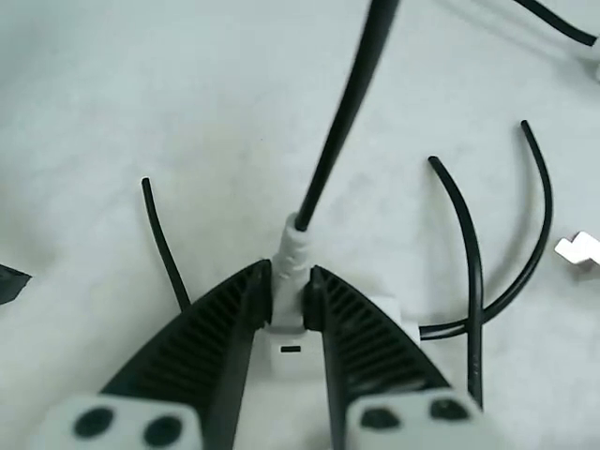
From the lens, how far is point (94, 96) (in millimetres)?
247

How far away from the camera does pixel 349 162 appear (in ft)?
0.685

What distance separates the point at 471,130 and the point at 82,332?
202 millimetres

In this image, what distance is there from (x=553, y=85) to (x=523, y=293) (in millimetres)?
115

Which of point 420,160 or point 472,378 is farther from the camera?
point 420,160

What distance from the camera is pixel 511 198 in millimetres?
193

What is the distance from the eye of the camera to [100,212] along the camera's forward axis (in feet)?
0.688

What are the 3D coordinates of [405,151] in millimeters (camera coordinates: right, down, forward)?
(54, -33, 209)

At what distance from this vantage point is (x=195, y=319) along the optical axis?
10.4 centimetres

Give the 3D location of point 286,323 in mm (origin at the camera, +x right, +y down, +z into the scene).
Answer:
(-3, 34, 139)

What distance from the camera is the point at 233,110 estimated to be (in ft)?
0.757

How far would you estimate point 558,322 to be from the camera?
0.169 meters

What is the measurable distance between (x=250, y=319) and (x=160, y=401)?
3.9 centimetres

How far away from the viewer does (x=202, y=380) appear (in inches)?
3.35

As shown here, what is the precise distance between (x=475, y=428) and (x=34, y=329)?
0.183m

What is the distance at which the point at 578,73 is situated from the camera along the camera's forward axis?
22.0 cm

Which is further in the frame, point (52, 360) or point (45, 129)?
point (45, 129)

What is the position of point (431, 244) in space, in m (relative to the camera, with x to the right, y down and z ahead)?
(0.060, 0.011, 0.187)

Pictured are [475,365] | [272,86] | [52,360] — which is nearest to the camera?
[475,365]

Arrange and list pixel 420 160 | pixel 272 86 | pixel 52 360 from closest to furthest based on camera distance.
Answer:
pixel 52 360
pixel 420 160
pixel 272 86

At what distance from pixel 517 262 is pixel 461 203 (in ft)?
0.111

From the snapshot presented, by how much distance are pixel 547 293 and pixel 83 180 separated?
0.221 m

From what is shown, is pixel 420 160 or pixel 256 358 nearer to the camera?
pixel 256 358
